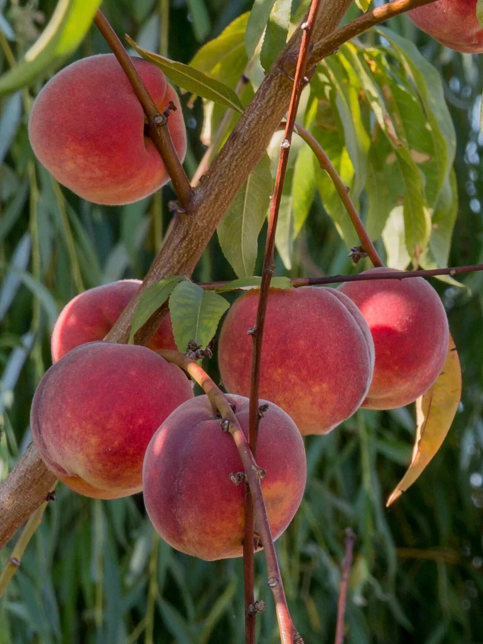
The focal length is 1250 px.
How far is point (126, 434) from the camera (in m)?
0.499
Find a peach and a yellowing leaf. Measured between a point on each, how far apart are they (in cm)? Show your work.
Peach: pixel (208, 483), depth ≈ 45.9 cm
Yellowing leaf: pixel (433, 419), depth ≈ 62.2 cm
Gap in the image plane ≈ 10.8 cm
Depth gap = 62.2 - 45.9 = 16.3 cm
Distance = sqrt(gap in the image plane^2 + depth gap^2) = sqrt(10.8^2 + 16.3^2) = 19.6 cm
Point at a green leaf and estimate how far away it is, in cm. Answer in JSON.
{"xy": [429, 104], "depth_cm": 67.2}
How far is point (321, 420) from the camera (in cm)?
54.9
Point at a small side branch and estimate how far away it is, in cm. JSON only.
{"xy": [150, 114], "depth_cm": 53.6}
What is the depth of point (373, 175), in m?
0.717
